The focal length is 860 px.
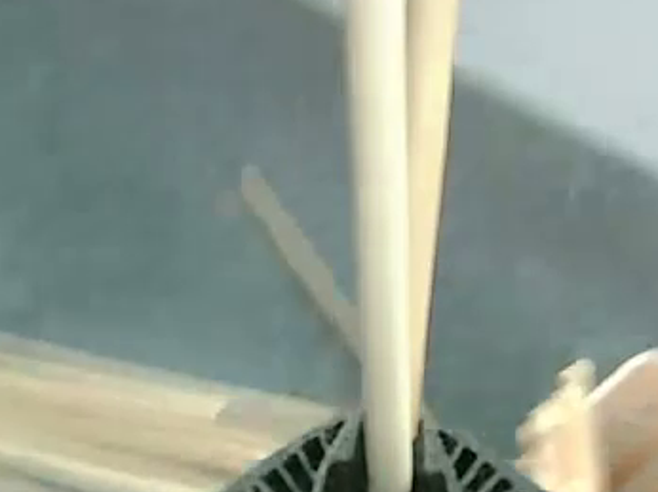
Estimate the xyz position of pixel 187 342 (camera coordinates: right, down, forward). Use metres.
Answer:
(-0.069, 0.047, 0.431)

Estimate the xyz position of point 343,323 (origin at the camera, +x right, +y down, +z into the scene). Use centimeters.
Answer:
(0.7, 4.0, 44.9)

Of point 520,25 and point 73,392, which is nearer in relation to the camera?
point 73,392

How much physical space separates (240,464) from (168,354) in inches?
2.63

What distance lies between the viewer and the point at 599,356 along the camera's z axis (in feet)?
1.512

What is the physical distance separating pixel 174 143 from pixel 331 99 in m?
0.103

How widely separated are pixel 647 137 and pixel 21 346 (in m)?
0.392

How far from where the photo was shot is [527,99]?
571mm

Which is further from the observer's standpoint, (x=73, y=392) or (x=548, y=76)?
(x=548, y=76)

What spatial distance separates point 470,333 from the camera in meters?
0.455

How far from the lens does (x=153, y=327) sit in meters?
0.435

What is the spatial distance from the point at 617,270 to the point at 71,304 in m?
0.302

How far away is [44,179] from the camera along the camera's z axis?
0.482 meters

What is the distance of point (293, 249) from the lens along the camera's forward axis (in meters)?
0.471

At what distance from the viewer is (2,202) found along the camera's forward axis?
470 mm

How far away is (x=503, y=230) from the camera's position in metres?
0.503

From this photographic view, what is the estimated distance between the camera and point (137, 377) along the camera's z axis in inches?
16.44

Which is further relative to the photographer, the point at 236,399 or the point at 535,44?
the point at 535,44

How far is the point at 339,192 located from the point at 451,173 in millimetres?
74

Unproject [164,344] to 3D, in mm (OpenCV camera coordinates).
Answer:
(-79, 48, 429)

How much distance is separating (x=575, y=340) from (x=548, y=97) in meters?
0.182
